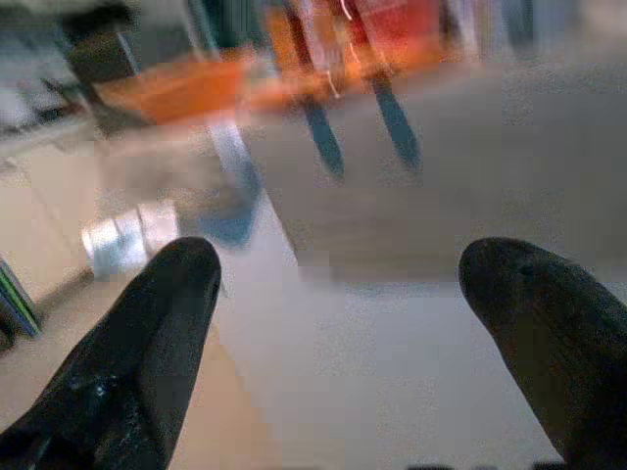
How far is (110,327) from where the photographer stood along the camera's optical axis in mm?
66

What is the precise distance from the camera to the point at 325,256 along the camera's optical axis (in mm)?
448

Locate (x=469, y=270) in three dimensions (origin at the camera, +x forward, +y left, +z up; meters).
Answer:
(0.099, -0.039, -0.010)

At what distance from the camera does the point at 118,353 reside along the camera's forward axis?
0.061 meters

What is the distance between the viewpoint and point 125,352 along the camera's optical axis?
6.2 cm

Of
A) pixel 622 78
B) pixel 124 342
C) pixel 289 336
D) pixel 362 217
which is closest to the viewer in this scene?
pixel 124 342

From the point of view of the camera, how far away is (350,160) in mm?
371

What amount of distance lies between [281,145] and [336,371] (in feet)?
1.066

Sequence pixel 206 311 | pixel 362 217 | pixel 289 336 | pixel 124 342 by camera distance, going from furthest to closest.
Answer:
pixel 289 336 > pixel 362 217 > pixel 206 311 > pixel 124 342

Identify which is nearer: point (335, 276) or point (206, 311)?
point (206, 311)

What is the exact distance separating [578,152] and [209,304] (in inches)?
11.71

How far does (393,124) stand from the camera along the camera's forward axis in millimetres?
336

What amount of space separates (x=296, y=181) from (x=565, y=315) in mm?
355

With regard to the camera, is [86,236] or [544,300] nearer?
[544,300]

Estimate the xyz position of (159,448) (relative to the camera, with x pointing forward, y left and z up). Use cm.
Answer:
(6.8, 2.7, -3.7)

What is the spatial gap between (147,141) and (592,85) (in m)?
0.441

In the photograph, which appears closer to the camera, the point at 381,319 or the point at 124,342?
the point at 124,342

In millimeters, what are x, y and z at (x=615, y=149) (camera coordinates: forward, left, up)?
(273, -209, 57)

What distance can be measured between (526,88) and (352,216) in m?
0.188

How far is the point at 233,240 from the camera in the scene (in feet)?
1.632

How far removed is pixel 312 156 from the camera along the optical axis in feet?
1.274

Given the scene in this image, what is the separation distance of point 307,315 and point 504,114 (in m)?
0.335

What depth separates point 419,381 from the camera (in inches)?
18.85
